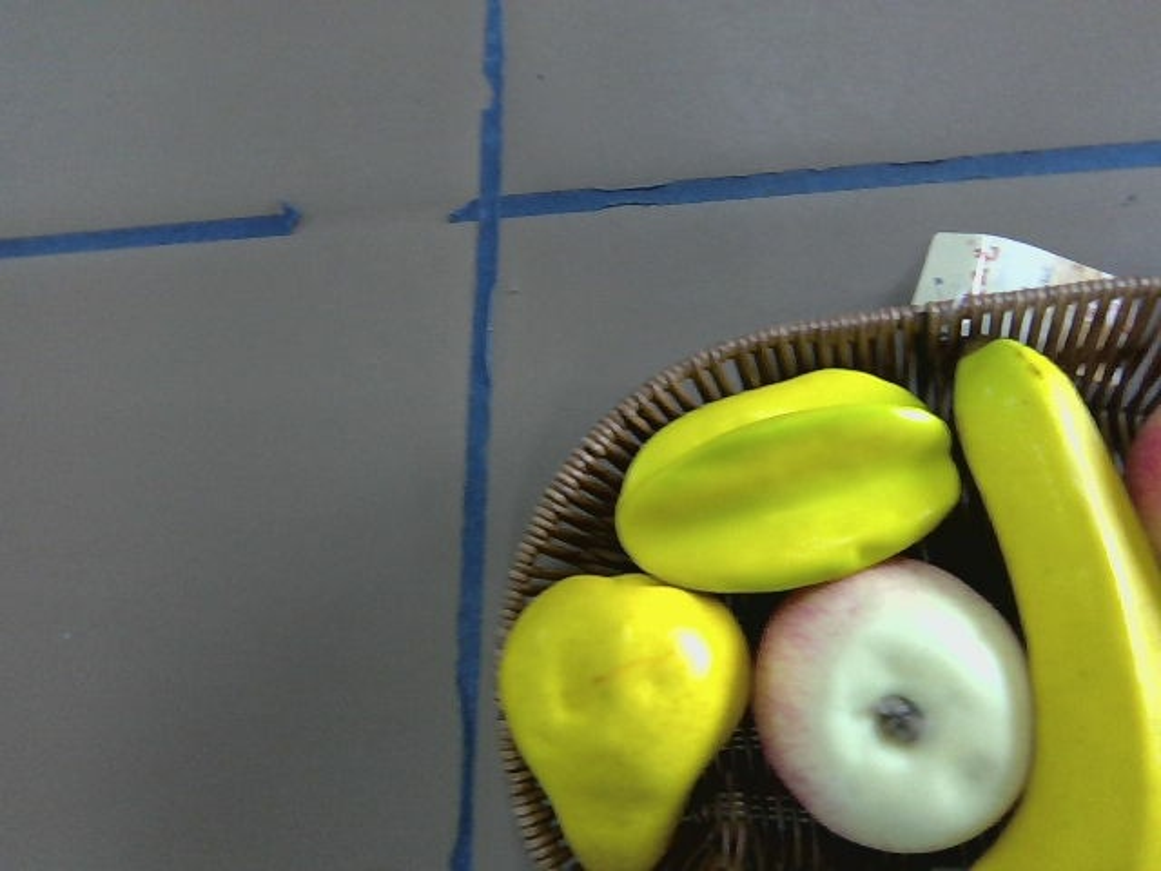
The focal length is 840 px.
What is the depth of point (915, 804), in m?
0.216
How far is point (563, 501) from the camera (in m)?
0.285
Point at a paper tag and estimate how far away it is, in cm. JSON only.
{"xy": [965, 264], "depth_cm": 30.7}
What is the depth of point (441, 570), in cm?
33.3
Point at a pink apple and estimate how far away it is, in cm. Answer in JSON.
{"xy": [893, 699], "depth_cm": 21.9}
